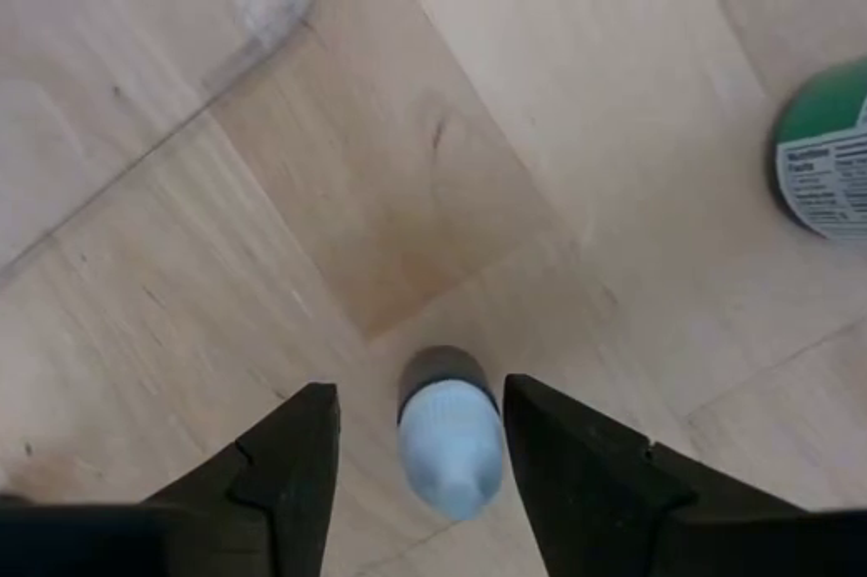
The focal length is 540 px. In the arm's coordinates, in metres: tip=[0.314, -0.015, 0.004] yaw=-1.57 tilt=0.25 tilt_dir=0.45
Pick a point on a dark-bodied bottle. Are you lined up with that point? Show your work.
Dark-bodied bottle: at (449, 439)
Going straight down, the gripper lands at: (422, 394)
Error right in the picture ≈ 0.005 m
Error up in the picture ≈ 0.002 m
Picture right, in the arm's axes = (cos(yaw), sin(yaw)) = (cos(-1.57), sin(-1.57)) = (0.001, -1.000)
Picture up, in the arm's axes = (-sin(yaw), cos(yaw)) = (1.000, 0.001)
Move = error right × picture right + error up × picture up = 0.005 × (0.001, -1.000) + 0.002 × (1.000, 0.001) = (0.002, -0.005) m
Target = tip + move = (0.314, -0.015) + (0.002, -0.005) = (0.316, -0.020) m
Length of the move = √(0.002² + (-0.005)²) = 0.005 m
Lined up (within 0.02 m)? 0.005 < 0.02, so yes
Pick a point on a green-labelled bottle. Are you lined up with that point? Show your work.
Green-labelled bottle: at (844, 142)
Going straight down, the gripper lands at: (422, 394)
Error right in the picture ≈ 0.067 m
Error up in the picture ≈ 0.047 m
Picture right, in the arm's axes = (cos(yaw), sin(yaw)) = (cos(-1.57), sin(-1.57)) = (0.001, -1.000)
Picture up, in the arm's axes = (-sin(yaw), cos(yaw)) = (1.000, 0.001)
Move = error right × picture right + error up × picture up = 0.067 × (0.001, -1.000) + 0.047 × (1.000, 0.001) = (0.047, -0.067) m
Target = tip + move = (0.314, -0.015) + (0.047, -0.067) = (0.361, -0.082) m
Length of the move = √(0.047² + (-0.067)²) = 0.082 m
Lined up (within 0.02 m)? 0.082 ≥ 0.02, so no
